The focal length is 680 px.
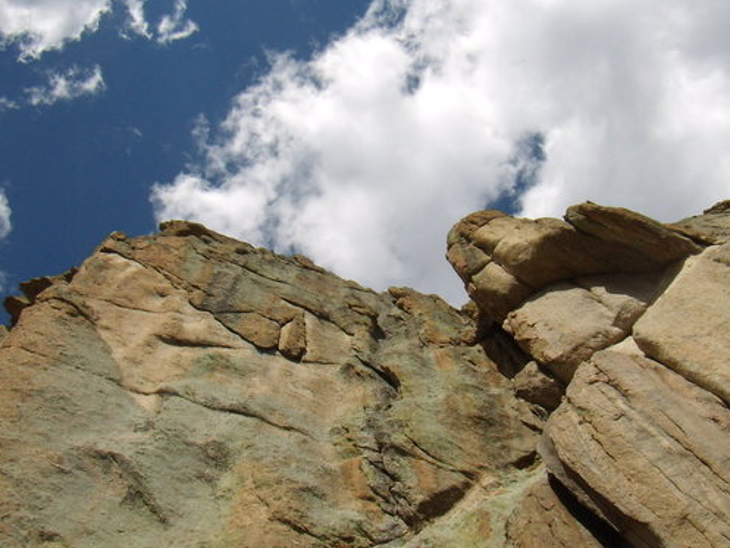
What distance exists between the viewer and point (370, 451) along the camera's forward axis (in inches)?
853

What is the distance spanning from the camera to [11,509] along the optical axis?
54.5ft

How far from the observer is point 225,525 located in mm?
18240

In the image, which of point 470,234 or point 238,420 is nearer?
point 238,420

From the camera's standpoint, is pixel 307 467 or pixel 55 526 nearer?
pixel 55 526

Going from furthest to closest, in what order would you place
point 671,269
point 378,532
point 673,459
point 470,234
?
point 470,234, point 671,269, point 378,532, point 673,459

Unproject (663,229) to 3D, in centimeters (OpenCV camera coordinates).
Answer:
(1025, -150, 2249)

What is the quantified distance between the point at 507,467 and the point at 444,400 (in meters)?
3.37

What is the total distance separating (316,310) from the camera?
1130 inches

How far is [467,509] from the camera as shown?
790 inches

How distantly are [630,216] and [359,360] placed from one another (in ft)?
37.4

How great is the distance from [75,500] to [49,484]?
744 millimetres

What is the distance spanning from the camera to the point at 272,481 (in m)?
19.5

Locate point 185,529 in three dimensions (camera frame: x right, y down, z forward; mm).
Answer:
(-4504, 6468, 17929)

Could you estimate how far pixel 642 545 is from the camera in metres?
16.1

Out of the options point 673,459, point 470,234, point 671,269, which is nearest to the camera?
point 673,459

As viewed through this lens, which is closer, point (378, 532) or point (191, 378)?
point (378, 532)

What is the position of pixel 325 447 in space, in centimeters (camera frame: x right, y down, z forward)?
(-120, 540, 2160)

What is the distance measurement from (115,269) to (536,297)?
1605 cm

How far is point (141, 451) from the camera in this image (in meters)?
19.4

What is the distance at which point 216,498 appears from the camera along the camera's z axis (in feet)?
62.3

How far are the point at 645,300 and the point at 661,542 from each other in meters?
9.19

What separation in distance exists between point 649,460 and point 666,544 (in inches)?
77.2
